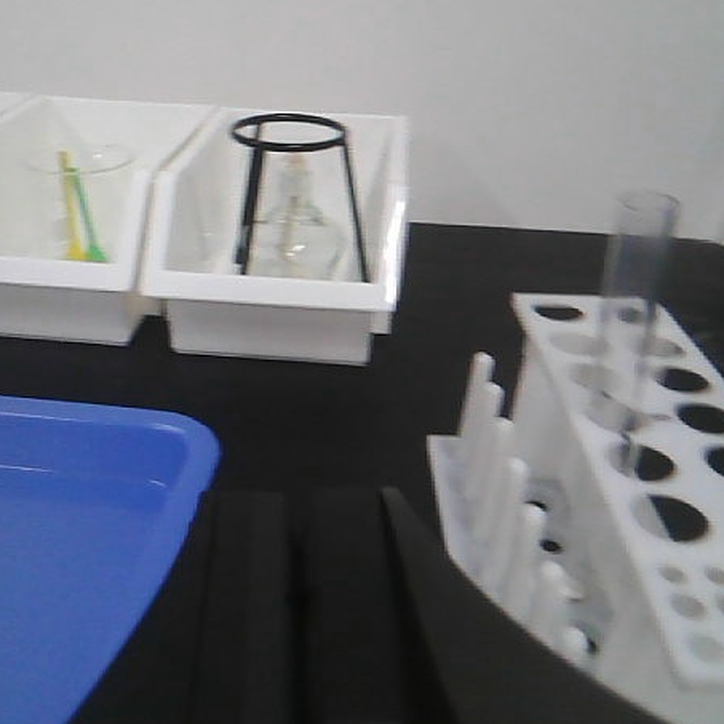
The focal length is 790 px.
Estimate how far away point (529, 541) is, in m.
0.29
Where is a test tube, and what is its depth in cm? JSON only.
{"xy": [646, 214], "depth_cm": 27.8}
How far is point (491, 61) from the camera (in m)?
0.67
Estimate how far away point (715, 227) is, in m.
0.72
